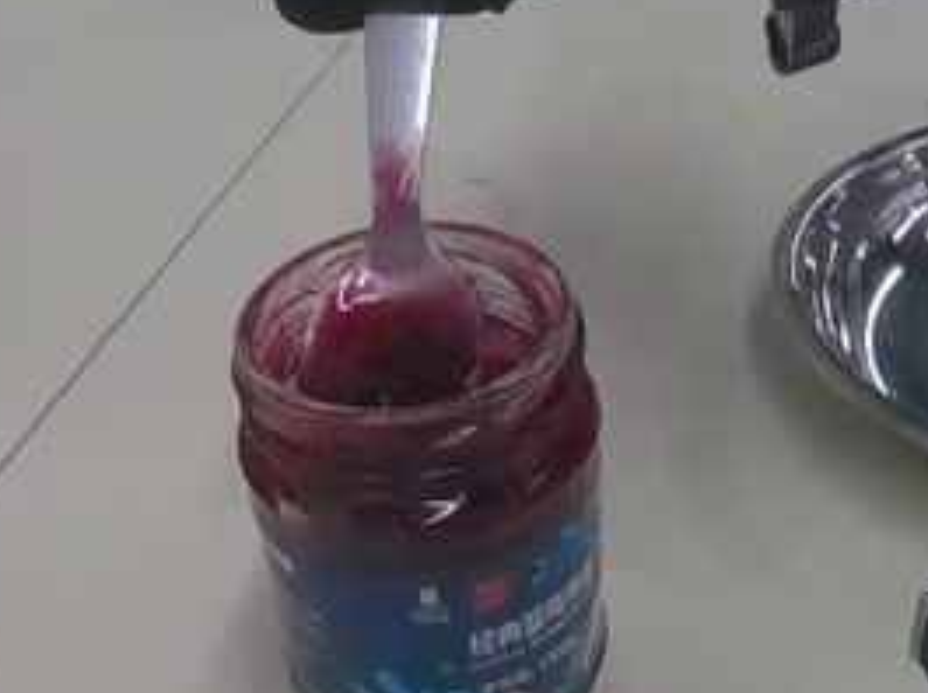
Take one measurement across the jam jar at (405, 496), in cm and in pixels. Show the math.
Physical size ≈ 5.5 cm
Opposite edges: (254, 509), (596, 481)
Apparent size = √((596 − 254)² + (509 − 481)²) = 343 px
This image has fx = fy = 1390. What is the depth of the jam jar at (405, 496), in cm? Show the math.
Distance = focal length × physical size ÷ apparent size = 1390 × 5.5 ÷ 343 = 22.3 cm
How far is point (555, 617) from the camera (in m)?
0.231
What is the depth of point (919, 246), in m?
0.328
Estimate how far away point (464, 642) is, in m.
0.227
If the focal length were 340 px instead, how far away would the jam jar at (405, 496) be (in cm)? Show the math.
Distance = focal length × physical size ÷ apparent size = 340 × 5.5 ÷ 343 = 5.5 cm
